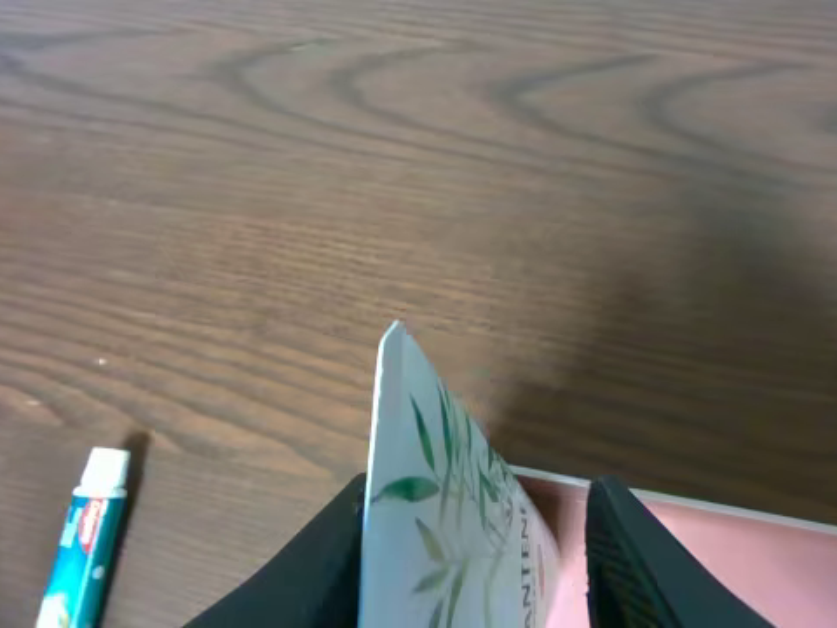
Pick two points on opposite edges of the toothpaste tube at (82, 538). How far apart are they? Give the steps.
Real span ≈ 2.3 cm
Edge pixels: (62, 533), (111, 547)
Span in pixels = √((111 - 62)² + (547 - 533)²) = 51 px
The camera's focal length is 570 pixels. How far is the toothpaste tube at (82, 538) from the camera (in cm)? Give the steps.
Distance from the camera = focal length · real span / span in pixels = 570 · 2.3 / 51 = 25.7 cm
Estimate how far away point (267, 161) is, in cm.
36.2
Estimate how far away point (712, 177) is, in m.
0.321
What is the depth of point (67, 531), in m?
0.266
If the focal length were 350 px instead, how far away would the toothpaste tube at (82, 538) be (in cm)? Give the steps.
Distance from the camera = focal length · real span / span in pixels = 350 · 2.3 / 51 = 15.8 cm
